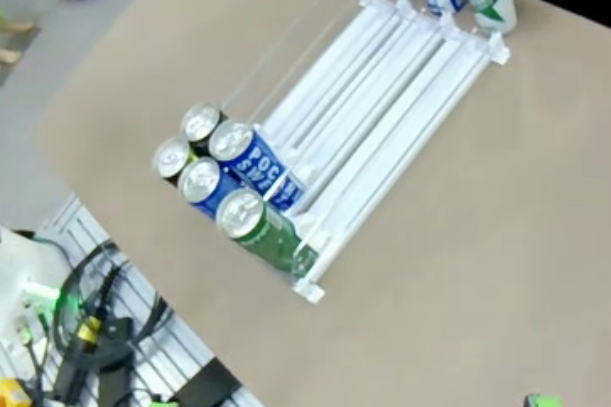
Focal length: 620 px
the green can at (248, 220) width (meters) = 0.05
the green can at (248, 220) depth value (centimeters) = 58
